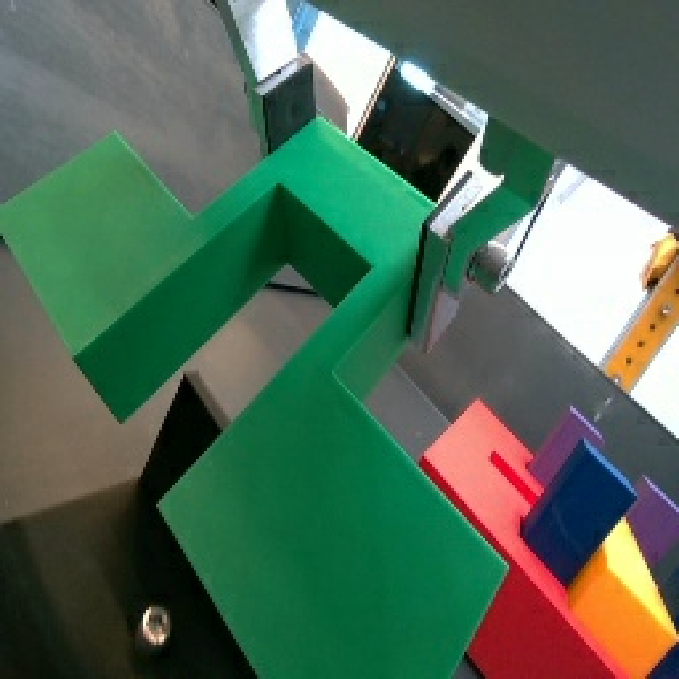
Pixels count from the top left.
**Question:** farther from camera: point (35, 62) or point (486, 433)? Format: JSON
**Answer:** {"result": "point (486, 433)"}

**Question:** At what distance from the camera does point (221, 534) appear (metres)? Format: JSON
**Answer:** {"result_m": 0.090}

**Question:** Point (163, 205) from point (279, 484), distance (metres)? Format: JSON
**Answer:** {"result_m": 0.083}

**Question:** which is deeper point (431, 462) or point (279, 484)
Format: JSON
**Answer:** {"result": "point (431, 462)"}

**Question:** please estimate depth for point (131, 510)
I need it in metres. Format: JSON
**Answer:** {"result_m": 0.158}

